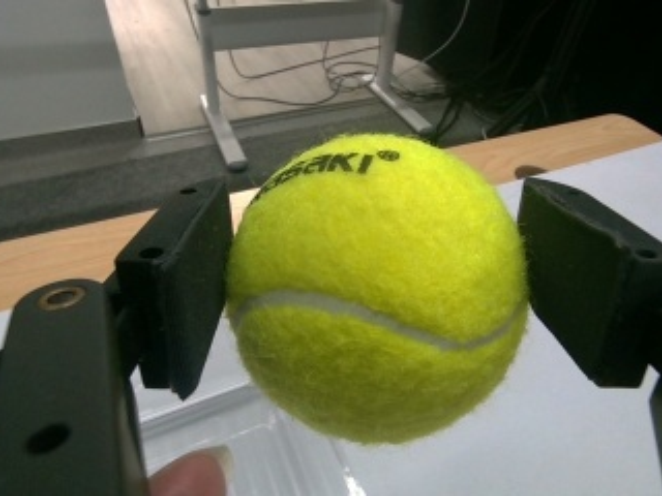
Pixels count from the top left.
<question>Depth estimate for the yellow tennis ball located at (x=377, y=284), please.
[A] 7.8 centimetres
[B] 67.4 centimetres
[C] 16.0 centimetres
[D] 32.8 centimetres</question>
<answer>A</answer>
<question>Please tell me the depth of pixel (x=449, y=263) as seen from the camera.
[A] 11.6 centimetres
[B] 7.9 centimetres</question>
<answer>B</answer>
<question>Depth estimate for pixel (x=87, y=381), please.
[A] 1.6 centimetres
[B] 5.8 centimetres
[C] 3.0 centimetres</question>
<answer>B</answer>
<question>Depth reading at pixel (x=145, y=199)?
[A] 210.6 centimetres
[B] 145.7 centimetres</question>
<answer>B</answer>
